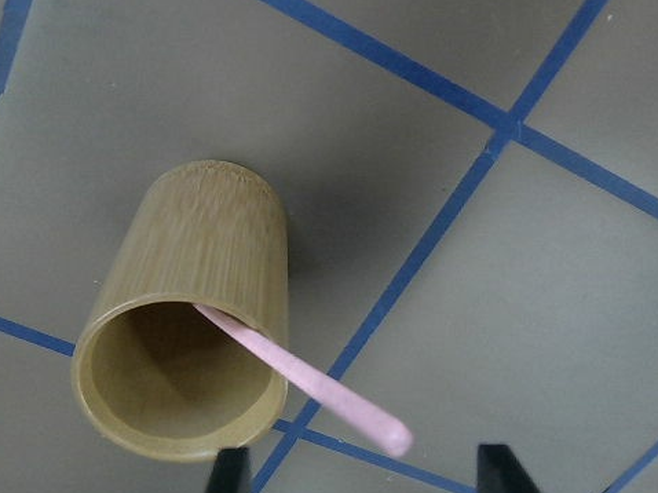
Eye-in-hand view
Query: How far forward of the tool tip is the cup at <167, 386>, along the tool axis? Round it. Answer in a sentence.
Result: In the gripper's forward direction, the gap from the tips to the cup at <167, 386> measures 13 cm.
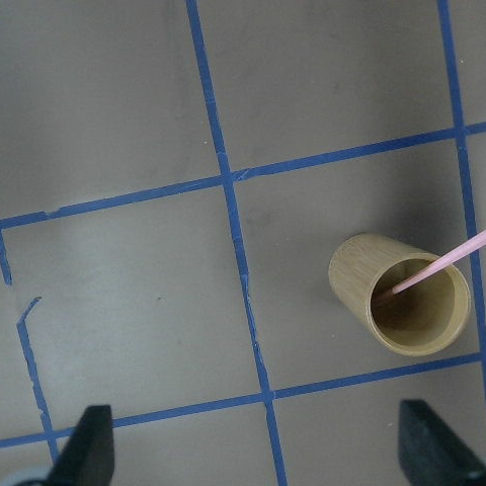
Query: How far forward of the tool tip is the cup at <421, 321>, along the tool axis? Round it. Answer in a sentence.
Result: In the gripper's forward direction, the gap from the tips to the cup at <421, 321> measures 25 cm.
